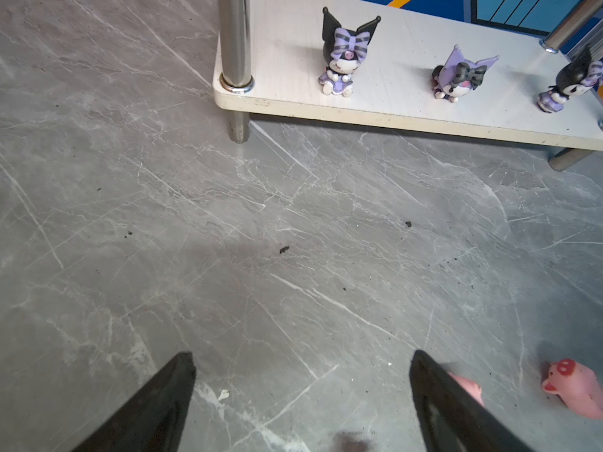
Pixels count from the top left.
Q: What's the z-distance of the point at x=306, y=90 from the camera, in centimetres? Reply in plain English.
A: Roughly 24.3 centimeters from the viewpoint.
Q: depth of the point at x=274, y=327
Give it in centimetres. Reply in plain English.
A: Close to 21.4 centimeters.
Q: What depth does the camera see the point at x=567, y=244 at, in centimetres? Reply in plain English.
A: Its depth is about 31.4 centimeters.
